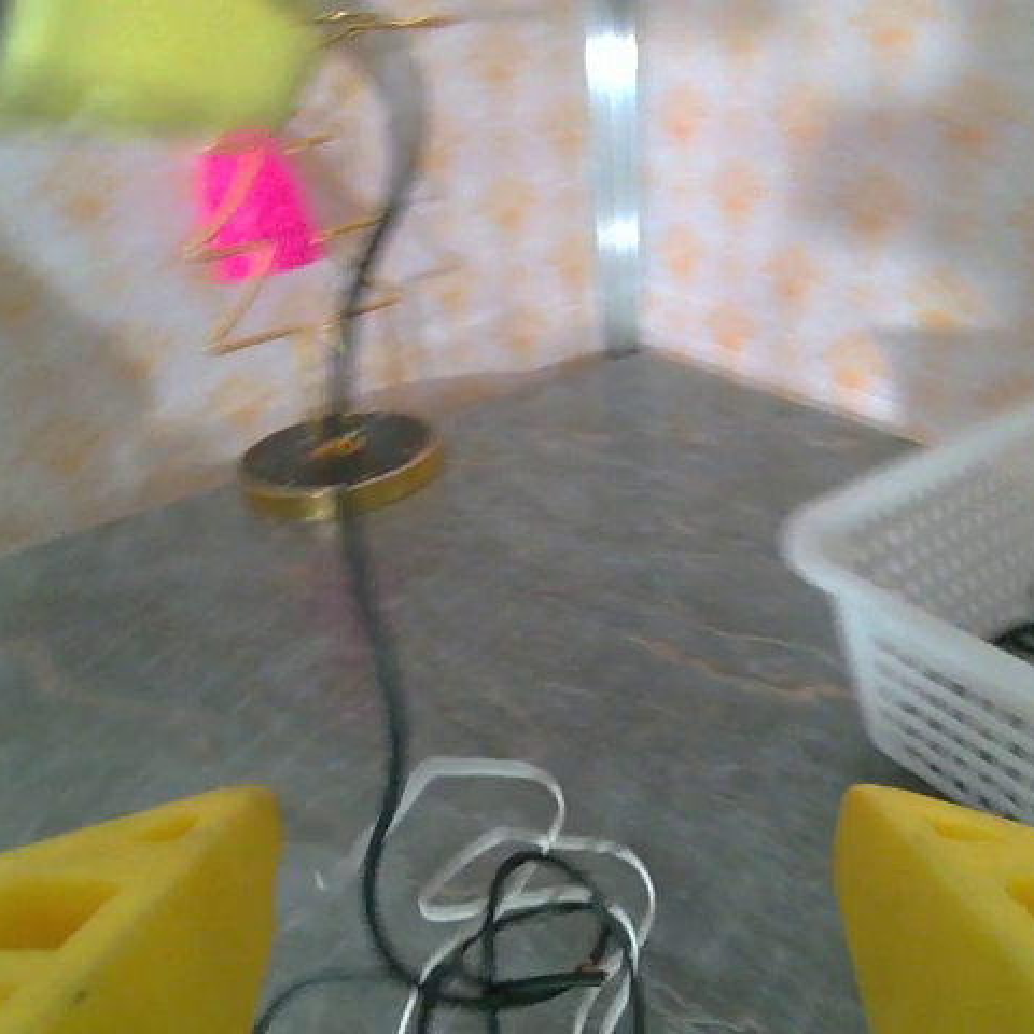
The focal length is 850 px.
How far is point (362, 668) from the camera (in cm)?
44.0
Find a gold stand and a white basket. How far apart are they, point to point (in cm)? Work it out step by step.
Gold stand: pixel (386, 453), depth ≈ 63.4 cm
White basket: pixel (927, 554), depth ≈ 37.1 cm
Difference across the image ≈ 29.8 cm
Depth difference = 63.4 - 37.1 = 26.3 cm
Distance = √(difference across the image² + depth difference²) = √(29.8² + 26.3²) = 39.7 cm
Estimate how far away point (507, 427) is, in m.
0.712
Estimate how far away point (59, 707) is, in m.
0.431
